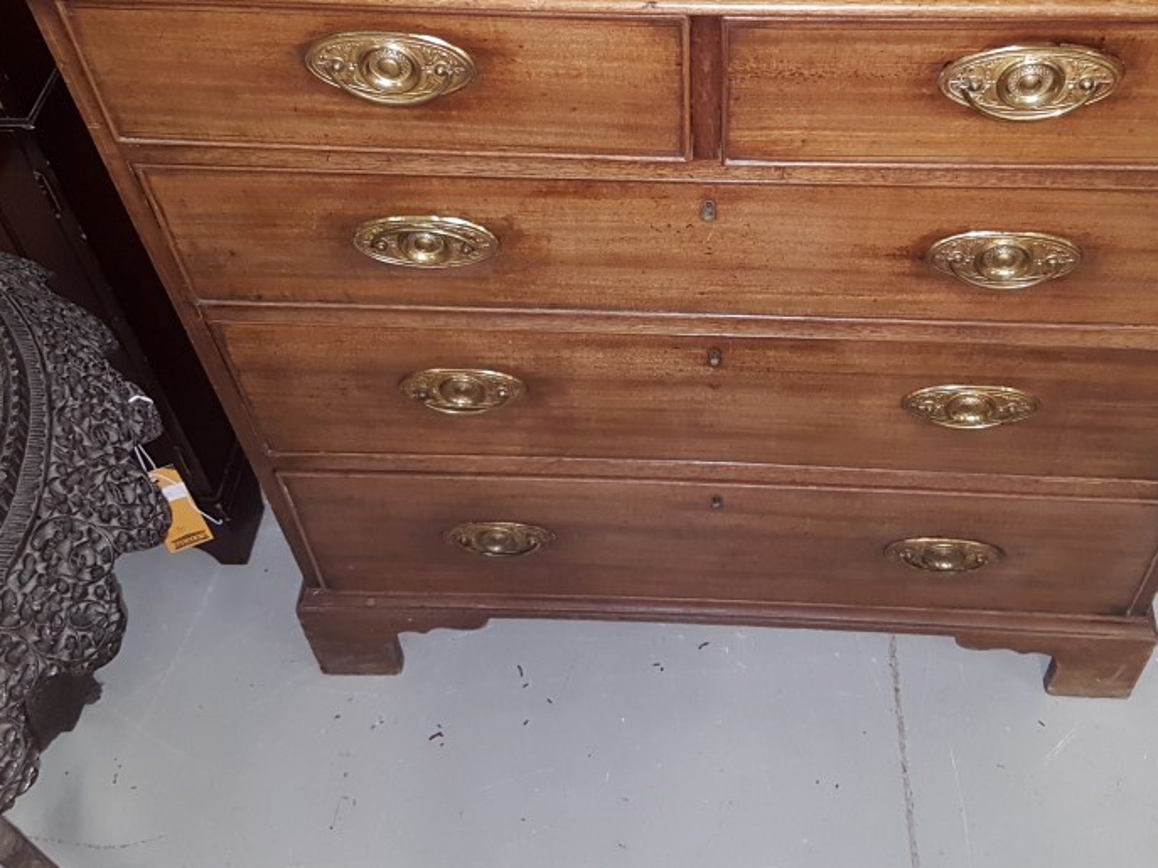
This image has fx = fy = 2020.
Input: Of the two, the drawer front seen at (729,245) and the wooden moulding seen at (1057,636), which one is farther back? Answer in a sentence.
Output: In this photo, of the drawer front seen at (729,245) and the wooden moulding seen at (1057,636), the more distant one is the wooden moulding.
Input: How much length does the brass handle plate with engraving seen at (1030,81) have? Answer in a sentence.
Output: The actual length of the brass handle plate with engraving seen at (1030,81) is close to 0.13 m.
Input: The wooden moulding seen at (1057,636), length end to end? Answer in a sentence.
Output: The estimated length of the wooden moulding seen at (1057,636) is 0.85 m.
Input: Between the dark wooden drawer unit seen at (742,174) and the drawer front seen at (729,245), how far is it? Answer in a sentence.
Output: The drawer front seen at (729,245) and the dark wooden drawer unit seen at (742,174) are 0.09 m apart.
